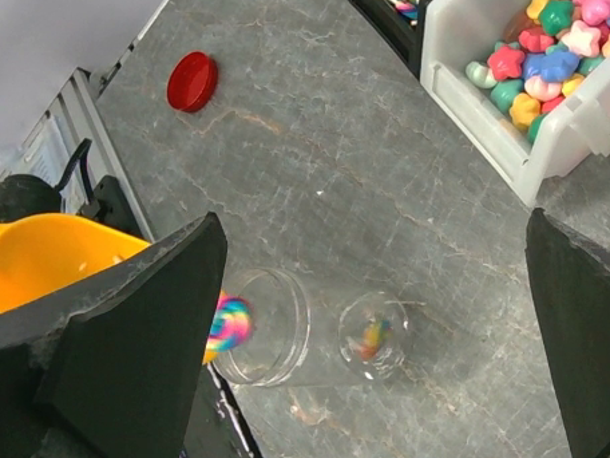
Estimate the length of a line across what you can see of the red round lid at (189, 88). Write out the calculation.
Physical span ≈ 6.3 cm
Edge pixels: (179, 110), (206, 54)
Span in the image = √((206 − 179)² + (110 − 54)²) = 62 px
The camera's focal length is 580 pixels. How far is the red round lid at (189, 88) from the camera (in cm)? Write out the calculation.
Depth = focal length × physical span / span in the image = 580 × 6.3 / 62 = 58.9 cm
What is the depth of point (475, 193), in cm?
38.8
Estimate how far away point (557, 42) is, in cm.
37.3
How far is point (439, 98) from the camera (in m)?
0.385
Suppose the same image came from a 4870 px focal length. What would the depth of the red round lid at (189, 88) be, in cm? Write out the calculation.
Depth = focal length × physical span / span in the image = 4870 × 6.3 / 62 = 494.9 cm
